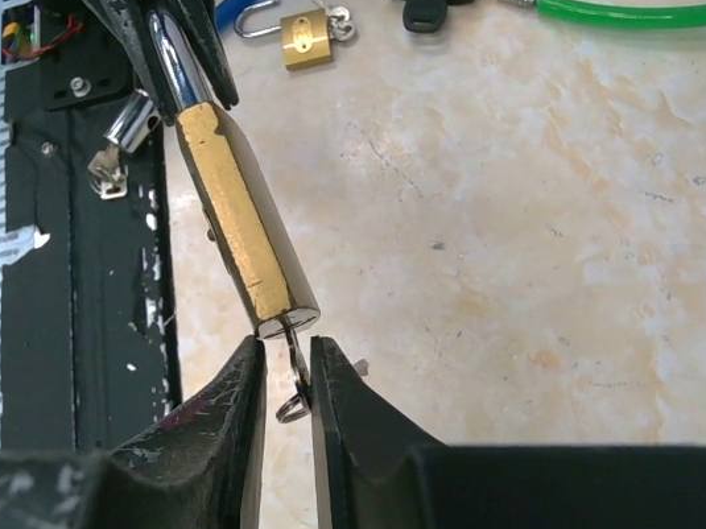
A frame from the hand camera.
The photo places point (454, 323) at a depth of three hundred twenty-three millimetres.
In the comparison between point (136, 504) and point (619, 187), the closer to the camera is point (136, 504).
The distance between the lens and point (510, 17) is three hundred sixty-three millimetres.
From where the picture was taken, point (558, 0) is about three hundred forty-eight millimetres away.
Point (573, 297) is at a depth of three hundred seventeen millimetres.
